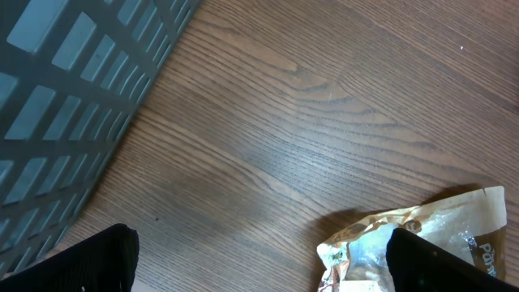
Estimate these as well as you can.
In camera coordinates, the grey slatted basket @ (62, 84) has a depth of 13.0 cm.
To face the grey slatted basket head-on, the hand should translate 9.8 cm to the left and 4.3 cm up.
